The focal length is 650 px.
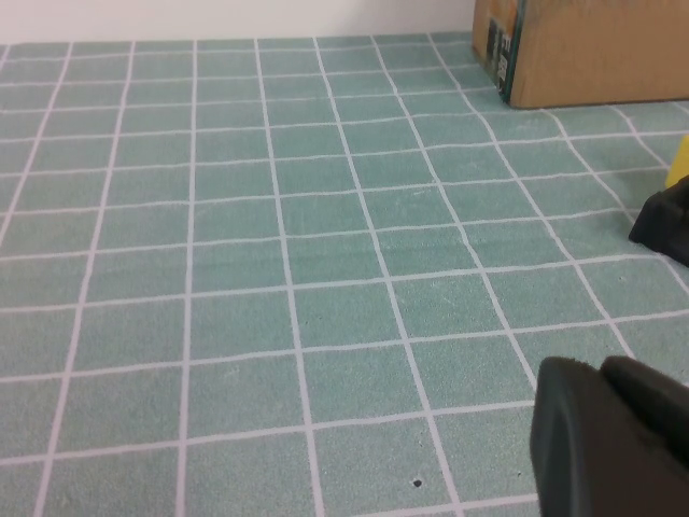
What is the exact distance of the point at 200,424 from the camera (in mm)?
267

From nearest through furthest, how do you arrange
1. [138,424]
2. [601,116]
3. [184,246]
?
[138,424]
[184,246]
[601,116]

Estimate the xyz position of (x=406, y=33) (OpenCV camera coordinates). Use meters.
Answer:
(0.057, -0.208, 0.572)

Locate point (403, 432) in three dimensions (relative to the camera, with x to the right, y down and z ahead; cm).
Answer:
(2.5, 6.5, 26.6)

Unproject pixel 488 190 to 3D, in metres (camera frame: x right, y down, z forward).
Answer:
(0.089, -0.050, 0.396)

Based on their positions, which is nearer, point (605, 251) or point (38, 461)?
point (38, 461)

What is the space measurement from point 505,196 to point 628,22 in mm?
154

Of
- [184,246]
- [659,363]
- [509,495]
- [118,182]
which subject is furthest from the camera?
[118,182]

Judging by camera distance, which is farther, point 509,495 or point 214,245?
point 214,245

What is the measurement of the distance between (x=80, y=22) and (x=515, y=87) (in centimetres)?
34.9

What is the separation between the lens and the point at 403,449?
0.260 m

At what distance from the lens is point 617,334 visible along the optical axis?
0.308m

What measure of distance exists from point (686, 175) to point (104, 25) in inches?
17.56

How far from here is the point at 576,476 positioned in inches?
2.92

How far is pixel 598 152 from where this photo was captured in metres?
0.429

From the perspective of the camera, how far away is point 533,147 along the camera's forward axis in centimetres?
43.4

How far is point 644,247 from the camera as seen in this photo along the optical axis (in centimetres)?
35.6

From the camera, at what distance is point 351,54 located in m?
0.541

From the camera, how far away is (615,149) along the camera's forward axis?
1.420 ft

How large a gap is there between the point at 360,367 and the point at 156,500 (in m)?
0.099

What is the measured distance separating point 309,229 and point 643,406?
28.1cm

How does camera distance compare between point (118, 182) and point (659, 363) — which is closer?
point (659, 363)

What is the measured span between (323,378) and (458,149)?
0.694 ft
